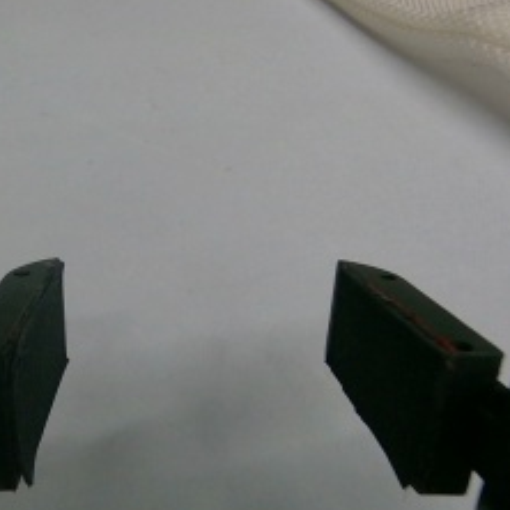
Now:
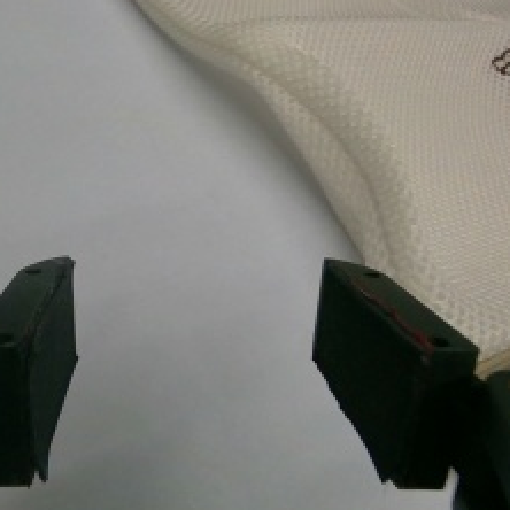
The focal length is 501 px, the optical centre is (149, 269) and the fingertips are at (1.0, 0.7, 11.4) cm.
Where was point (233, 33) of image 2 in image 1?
[468, 16]
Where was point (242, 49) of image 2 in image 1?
[482, 29]
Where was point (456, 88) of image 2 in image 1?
out of view
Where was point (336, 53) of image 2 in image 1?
out of view
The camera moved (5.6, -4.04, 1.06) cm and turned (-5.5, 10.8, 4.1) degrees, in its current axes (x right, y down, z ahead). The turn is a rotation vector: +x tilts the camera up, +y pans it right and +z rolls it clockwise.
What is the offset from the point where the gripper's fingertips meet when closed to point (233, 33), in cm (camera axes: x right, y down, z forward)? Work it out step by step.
Match in image 1: (468, 16)
Lens distortion: small
With the camera's turn undone = (468, 16) rotated by (5.5, -10.8, -4.1) degrees = (342, -39)
Shift in x = 342 - 233 = 109 px
Pixels from centre = 342 - 149 = 193 px
Depth = (focal length × move right - pixels from centre × move ahead) / shift = (501 × 5.6 - 193 × 1.06) / 109 = (2805.6 - 204.58) / 109 = 2601.02 / 109 = 23.9 cm
Right of the camera = (x - centre x) × depth / focal length = (233 - 149) × 23.9 / 501 = 4.0 cm
Down from the camera = (y - centre y) × depth / focal length = (33 - 269) × 23.9 / 501 = -11.3 cm
Offset = (right, down, depth) - fingertips = (4.0, -11.3, 23.9) - (1.0, 0.7, 11.4) = (3.0, -12.0, 12.5) cm
Between the fingers? no
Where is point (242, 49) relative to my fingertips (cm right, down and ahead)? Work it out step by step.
Match in image 1: (482, 29)
Lens distortion: small
With the camera's turn undone = (482, 29) rotated by (5.5, -10.8, -4.1) degrees = (355, -25)
Shift in x = 355 - 242 = 113 px
Pixels from centre = 355 - 149 = 206 px
Depth = (focal length × move right - pixels from centre × move ahead) / shift = (501 × 5.6 - 206 × 1.06) / 113 = (2805.6 - 218.36) / 113 = 2587.24 / 113 = 22.9 cm
Right of the camera = (x - centre x) × depth / focal length = (242 - 149) × 22.9 / 501 = 4.3 cm
Down from the camera = (y - centre y) × depth / focal length = (49 - 269) × 22.9 / 501 = -10.1 cm
Offset = (right, down, depth) - fingertips = (4.3, -10.1, 22.9) - (1.0, 0.7, 11.4) = (3.3, -10.8, 11.5) cm
Between the fingers? no
